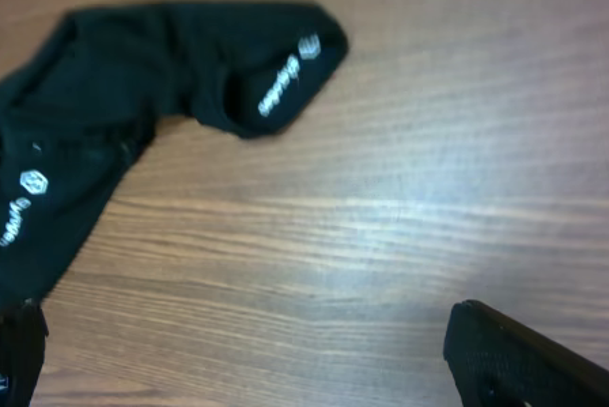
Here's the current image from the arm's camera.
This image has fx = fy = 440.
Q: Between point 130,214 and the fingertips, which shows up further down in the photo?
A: The fingertips
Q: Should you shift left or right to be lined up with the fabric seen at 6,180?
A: Left
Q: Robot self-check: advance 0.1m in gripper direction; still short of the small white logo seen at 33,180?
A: Yes
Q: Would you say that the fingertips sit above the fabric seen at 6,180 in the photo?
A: No
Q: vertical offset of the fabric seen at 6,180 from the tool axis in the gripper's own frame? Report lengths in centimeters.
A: Down by 11.9cm
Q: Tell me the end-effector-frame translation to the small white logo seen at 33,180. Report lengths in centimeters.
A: Left by 19.8cm; down by 11.5cm; forward by 29.0cm
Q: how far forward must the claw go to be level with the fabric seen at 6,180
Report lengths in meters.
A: About 0.296m
